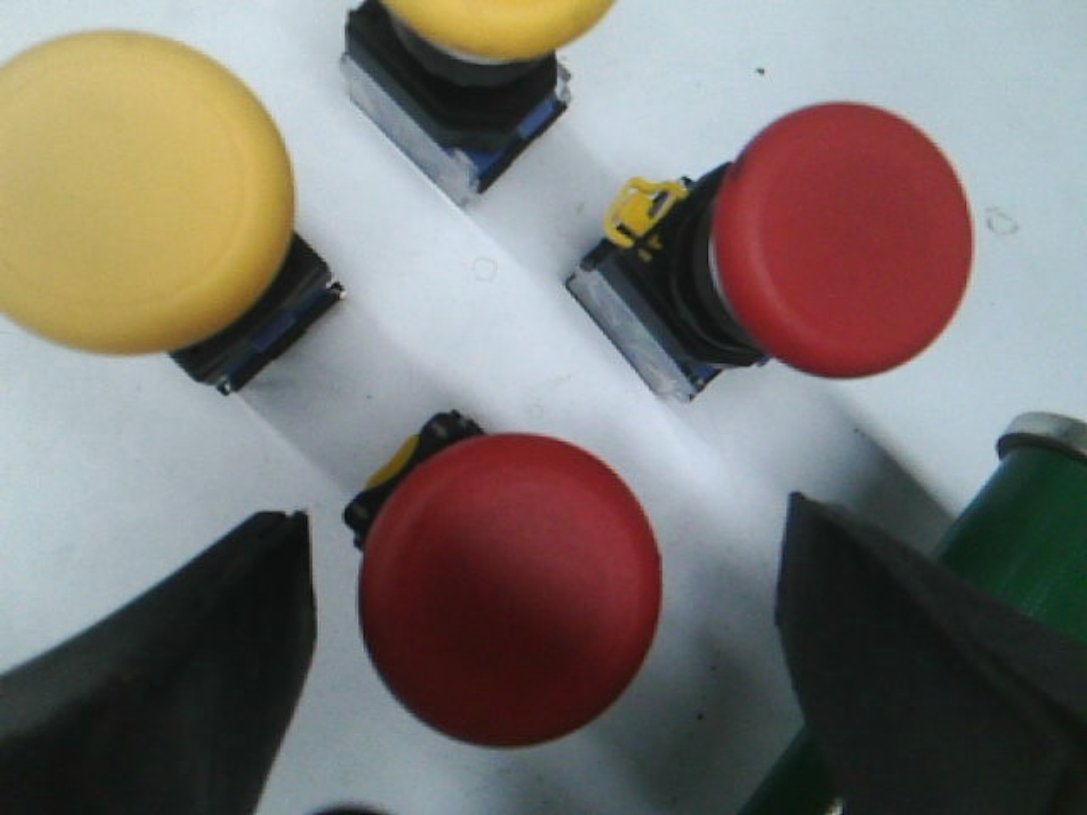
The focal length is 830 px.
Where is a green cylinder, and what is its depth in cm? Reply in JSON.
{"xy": [1019, 544], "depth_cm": 12.8}
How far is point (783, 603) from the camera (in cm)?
12.2
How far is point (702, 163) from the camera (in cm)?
19.3
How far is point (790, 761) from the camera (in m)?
0.129
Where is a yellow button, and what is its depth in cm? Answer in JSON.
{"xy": [138, 192], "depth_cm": 9.7}
